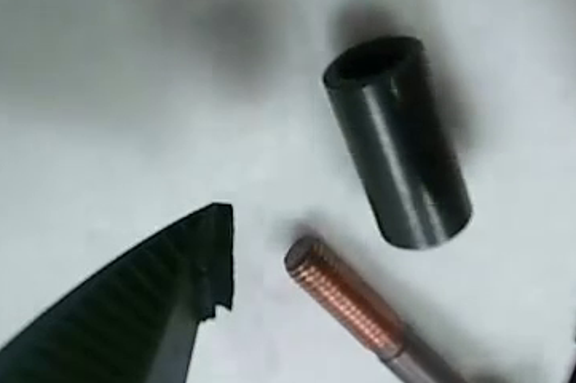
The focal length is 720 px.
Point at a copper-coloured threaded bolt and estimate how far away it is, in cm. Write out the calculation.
Pixel: (315, 264)
Endpoints: (292, 246), (401, 347)
Size in the image = √((401 − 292)² + (347 − 246)²) = 149 px
Physical size ≈ 3.1 cm
Distance = focal length × physical size ÷ size in the image = 720 × 3.1 ÷ 149 = 15.0 cm
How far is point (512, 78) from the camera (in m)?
0.130
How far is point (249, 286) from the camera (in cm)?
15.4
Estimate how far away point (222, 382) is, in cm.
16.7
